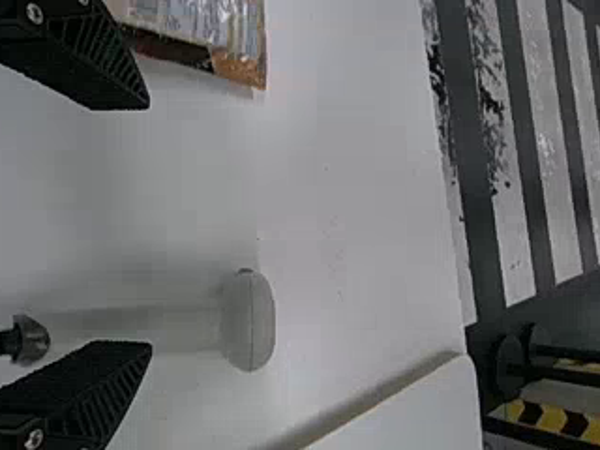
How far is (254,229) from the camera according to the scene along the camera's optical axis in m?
0.344

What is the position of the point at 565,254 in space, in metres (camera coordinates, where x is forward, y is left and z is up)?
(2.824, -1.852, -0.204)

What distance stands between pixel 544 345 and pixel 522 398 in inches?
15.79

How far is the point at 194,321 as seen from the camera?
30.3 centimetres

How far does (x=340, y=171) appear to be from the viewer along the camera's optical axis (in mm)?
417

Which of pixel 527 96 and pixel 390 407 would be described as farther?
pixel 527 96

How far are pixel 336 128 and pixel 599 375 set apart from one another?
2.010 m

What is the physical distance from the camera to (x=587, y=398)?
1949 millimetres

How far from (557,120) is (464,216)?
5.352 ft

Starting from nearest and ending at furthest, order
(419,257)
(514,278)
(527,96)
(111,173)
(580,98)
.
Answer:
(111,173) < (419,257) < (514,278) < (527,96) < (580,98)

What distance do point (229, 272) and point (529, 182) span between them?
271.2cm

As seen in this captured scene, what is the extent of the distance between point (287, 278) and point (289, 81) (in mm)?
186

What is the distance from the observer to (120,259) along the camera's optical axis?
27.5cm

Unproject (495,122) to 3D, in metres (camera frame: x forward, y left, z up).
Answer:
(2.334, -1.129, 0.590)

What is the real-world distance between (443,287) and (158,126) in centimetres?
38.5

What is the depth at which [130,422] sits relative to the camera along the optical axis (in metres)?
0.268

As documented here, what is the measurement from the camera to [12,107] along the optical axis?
9.63 inches

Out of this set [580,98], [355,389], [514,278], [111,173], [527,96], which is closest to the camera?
[111,173]

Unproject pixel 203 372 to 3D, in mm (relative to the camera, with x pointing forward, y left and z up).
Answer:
(303, 72, -110)

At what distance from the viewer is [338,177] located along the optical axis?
16.28 inches

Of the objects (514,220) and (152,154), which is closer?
(152,154)

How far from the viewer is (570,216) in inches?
116.86

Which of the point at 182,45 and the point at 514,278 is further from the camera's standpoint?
the point at 514,278
